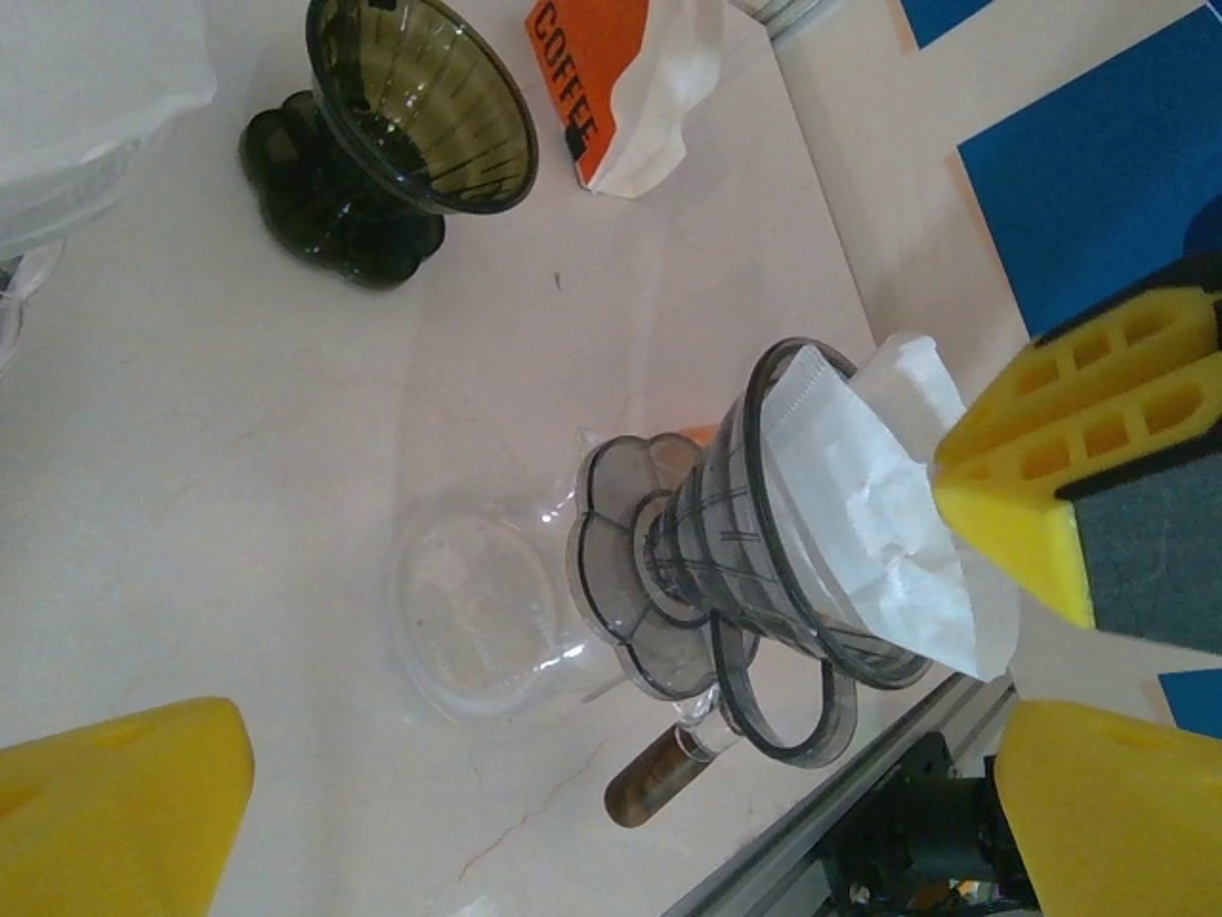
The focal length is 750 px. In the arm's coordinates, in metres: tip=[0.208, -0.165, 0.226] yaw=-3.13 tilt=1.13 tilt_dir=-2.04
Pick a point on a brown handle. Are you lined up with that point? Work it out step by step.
Brown handle: at (663, 768)
Spot straight below the gripper: (141, 806)
Gap right in the picture ≈ 0.161 m
Gap up in the picture ≈ 0.015 m
Picture right, in the arm's axes = (cos(yaw), sin(yaw)) = (cos(-3.13), sin(-3.13)) = (-1.000, -0.012)
Picture up, in the arm's axes = (-sin(yaw), cos(yaw)) = (0.012, -1.000)
Move = gap right · picture right + gap up · picture up = 0.161 · (-1.000, -0.012) + 0.015 · (0.012, -1.000) = (-0.161, -0.017) m
Goal = tip + move = (0.208, -0.165) + (-0.161, -0.017) = (0.047, -0.182) m
Length of the move = √((-0.161)² + (-0.017)²) = 0.162 m
Lined up (within 0.02 m)? 0.162 ≥ 0.02, so no
